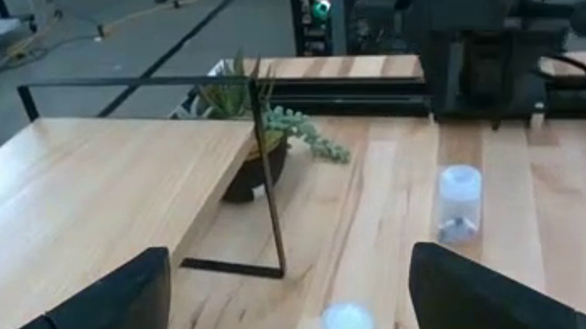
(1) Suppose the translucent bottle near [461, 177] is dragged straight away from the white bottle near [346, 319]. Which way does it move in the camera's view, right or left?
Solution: Right.
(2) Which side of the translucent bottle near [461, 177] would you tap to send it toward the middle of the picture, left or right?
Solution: Right.
